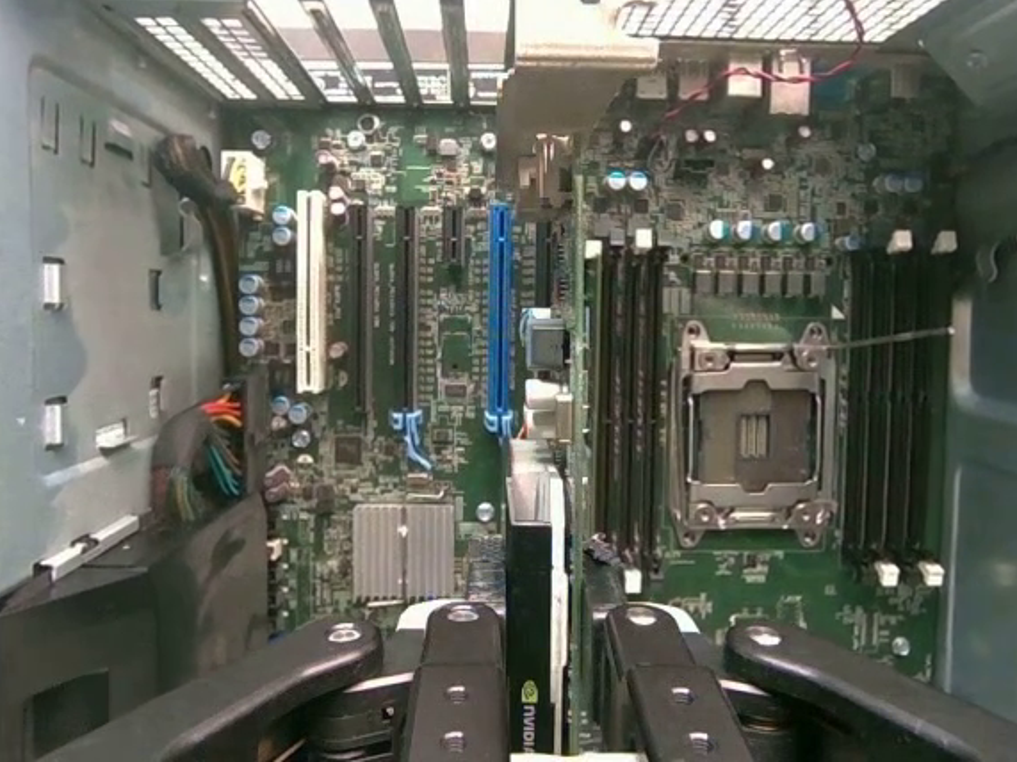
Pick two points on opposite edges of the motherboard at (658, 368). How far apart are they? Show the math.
True size ≈ 31.6 cm
Endpoints: (247, 358), (945, 375)
Apparent size = sqrt((945 - 247)^2 + (375 - 358)^2) = 698 px
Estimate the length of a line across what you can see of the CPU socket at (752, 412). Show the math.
True size ≈ 8.3 cm
Endpoints: (752, 344), (752, 527)
Apparent size = 527 - 344 = 183 px
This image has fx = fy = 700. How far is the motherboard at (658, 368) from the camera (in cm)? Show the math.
Distance = focal length * true size / apparent size = 700 * 31.6 / 698 = 31.7 cm
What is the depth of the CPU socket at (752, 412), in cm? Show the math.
Distance = focal length * true size / apparent size = 700 * 8.3 / 183 = 31.7 cm
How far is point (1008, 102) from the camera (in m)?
0.262
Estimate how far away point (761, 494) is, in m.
0.315
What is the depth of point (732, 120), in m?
0.309
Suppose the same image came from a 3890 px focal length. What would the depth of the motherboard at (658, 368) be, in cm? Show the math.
Distance = focal length * true size / apparent size = 3890 * 31.6 / 698 = 176.1 cm
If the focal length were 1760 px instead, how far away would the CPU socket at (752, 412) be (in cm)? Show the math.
Distance = focal length * true size / apparent size = 1760 * 8.3 / 183 = 79.8 cm
